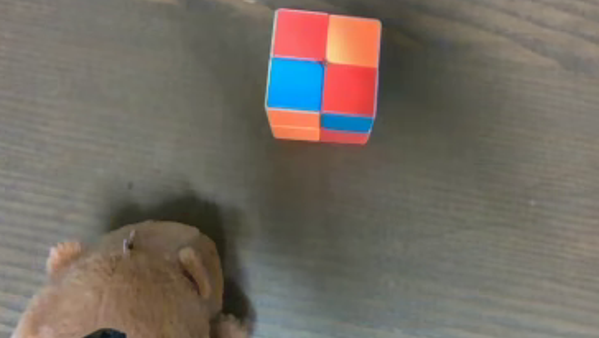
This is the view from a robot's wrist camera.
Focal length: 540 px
Teleop here, how wide is the cube near <320, 98> so I can set the jaws?
about 4.9 cm
Judging from the image, how far is the brown furry plush toy near <137, 284> from the cube near <320, 98>?
about 10.7 cm
Work out how far the brown furry plush toy is from the camera's viewpoint.
about 19.4 cm
